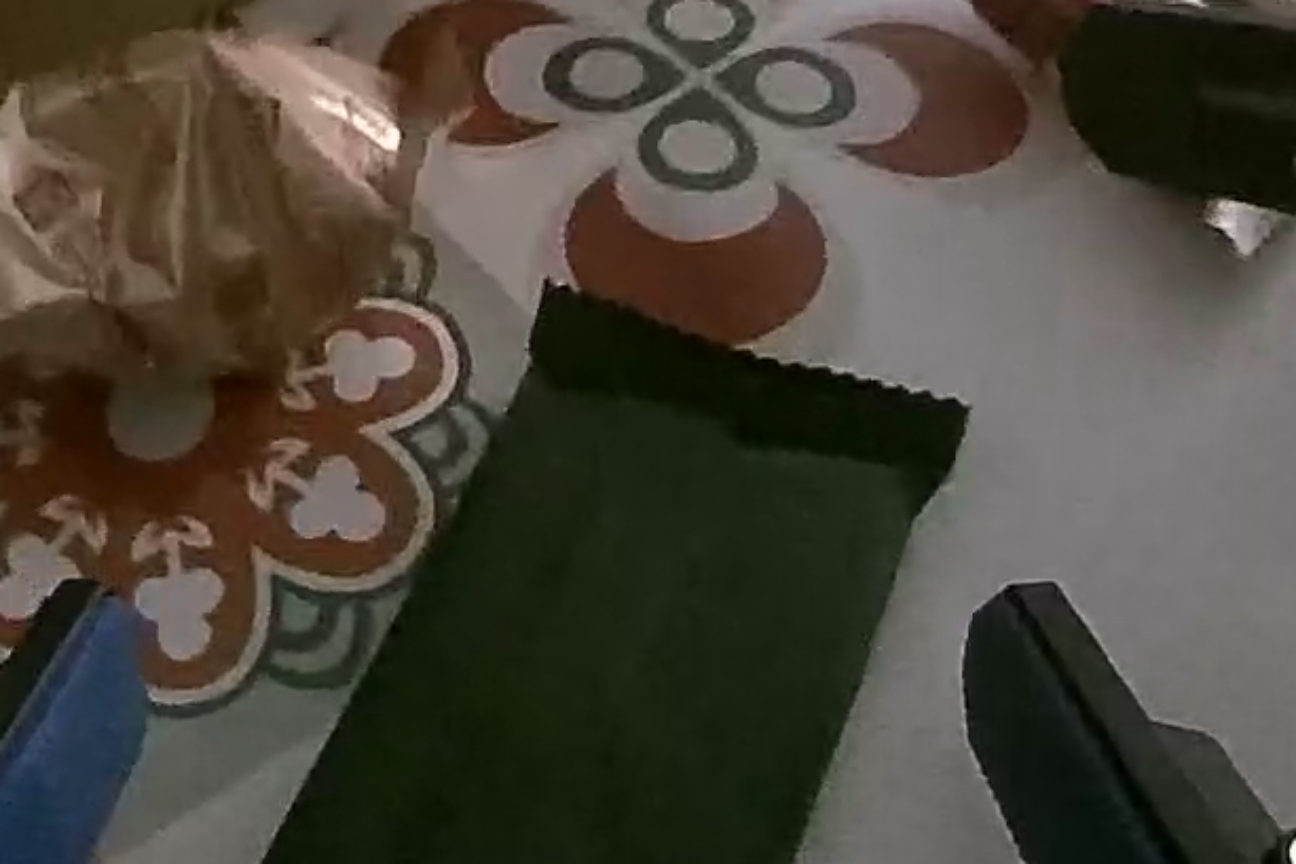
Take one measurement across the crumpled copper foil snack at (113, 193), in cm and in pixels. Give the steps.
True span ≈ 3.9 cm
Opposite edges: (103, 377), (122, 52)
Span in the image = √((122 - 103)² + (377 - 52)²) = 326 px
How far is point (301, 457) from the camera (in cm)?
15.5
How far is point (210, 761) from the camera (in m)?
0.13
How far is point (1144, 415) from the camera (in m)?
0.15
